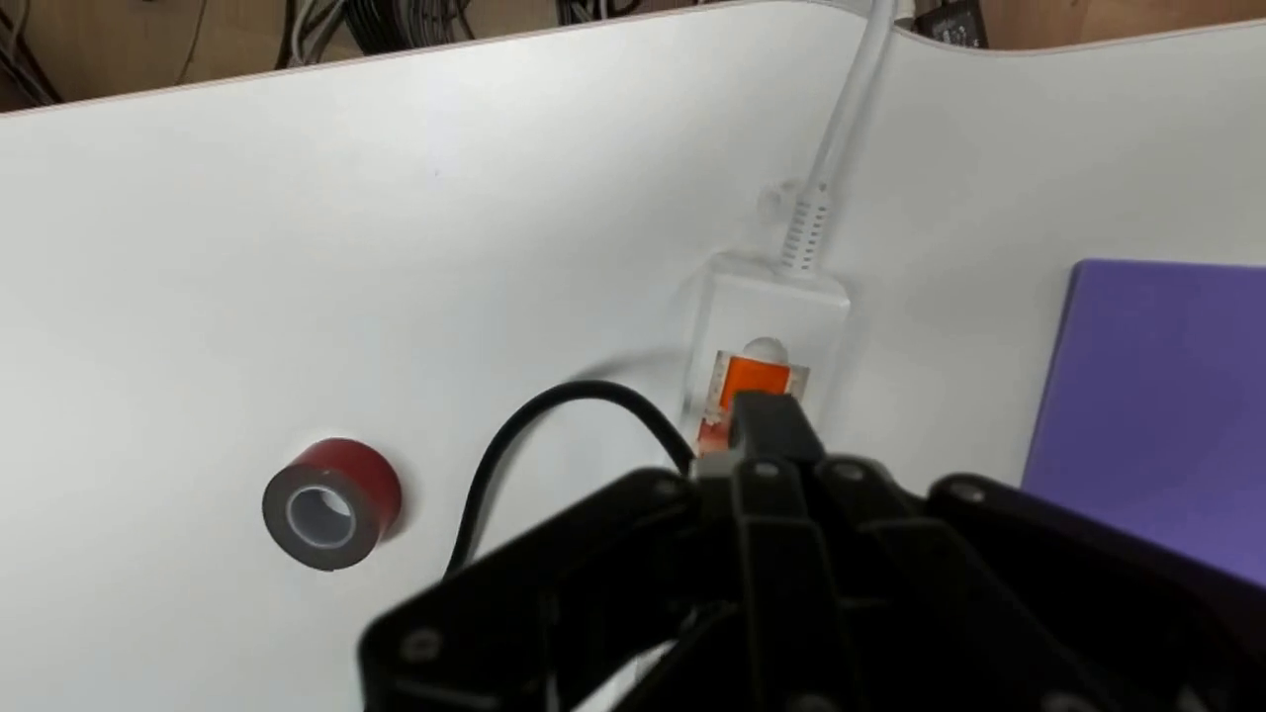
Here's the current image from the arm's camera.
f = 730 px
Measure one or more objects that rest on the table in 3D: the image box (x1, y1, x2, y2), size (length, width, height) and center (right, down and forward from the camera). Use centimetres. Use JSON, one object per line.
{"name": "red tape roll", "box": [262, 438, 402, 571], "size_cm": [5.2, 4.9, 2.6], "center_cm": [-12.8, 6.2, 31.7]}

